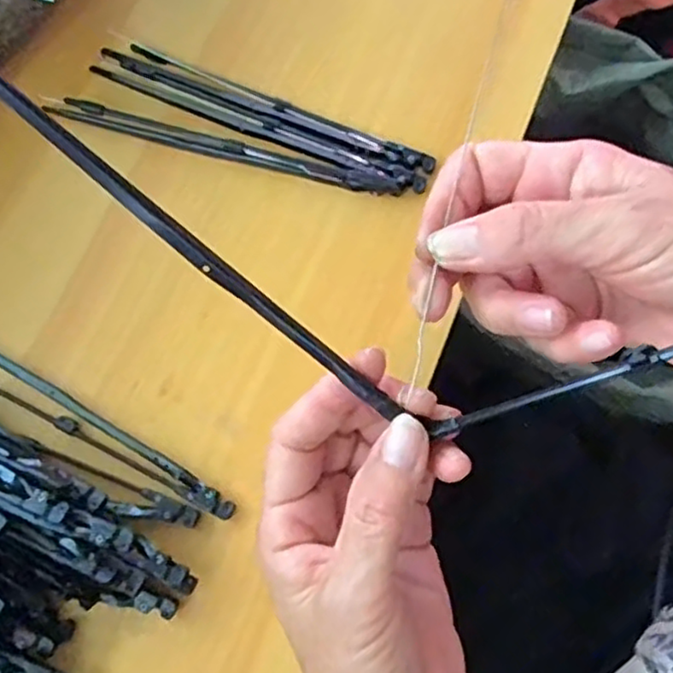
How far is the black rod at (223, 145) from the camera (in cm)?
34.2
